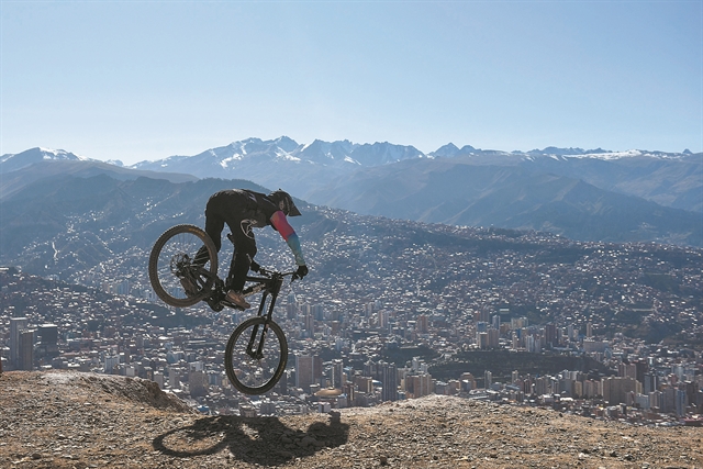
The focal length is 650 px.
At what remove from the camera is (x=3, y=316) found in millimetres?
77250

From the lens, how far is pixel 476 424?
1008 centimetres

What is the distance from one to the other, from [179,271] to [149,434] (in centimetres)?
263

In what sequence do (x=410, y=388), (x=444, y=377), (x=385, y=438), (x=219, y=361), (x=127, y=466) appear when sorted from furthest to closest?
(x=444, y=377) > (x=219, y=361) > (x=410, y=388) > (x=385, y=438) > (x=127, y=466)

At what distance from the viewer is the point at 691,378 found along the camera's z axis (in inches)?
2395

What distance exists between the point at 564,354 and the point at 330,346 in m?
26.7

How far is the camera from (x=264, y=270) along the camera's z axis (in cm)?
1089

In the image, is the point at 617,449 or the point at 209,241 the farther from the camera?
the point at 209,241

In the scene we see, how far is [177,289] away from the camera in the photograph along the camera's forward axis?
13.1m

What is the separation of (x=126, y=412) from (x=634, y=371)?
5258 cm

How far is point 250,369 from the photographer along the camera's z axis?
1202 centimetres

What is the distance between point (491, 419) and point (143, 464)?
5.49 m

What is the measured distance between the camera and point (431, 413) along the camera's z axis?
10.7m

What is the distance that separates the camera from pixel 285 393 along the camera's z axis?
35.9 meters

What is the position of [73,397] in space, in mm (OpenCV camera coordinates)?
(-4699, 2743, 11016)

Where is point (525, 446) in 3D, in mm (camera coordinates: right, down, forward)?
(2375, 2892, 8906)

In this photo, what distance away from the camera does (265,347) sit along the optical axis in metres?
11.3

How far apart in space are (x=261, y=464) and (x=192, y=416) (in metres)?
2.32

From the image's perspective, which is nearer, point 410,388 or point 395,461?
point 395,461

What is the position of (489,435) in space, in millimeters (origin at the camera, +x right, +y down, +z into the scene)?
(1991, 2904, 9430)

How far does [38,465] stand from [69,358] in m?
51.5

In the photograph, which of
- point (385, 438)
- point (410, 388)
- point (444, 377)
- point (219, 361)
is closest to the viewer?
point (385, 438)

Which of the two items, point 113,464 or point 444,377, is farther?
point 444,377
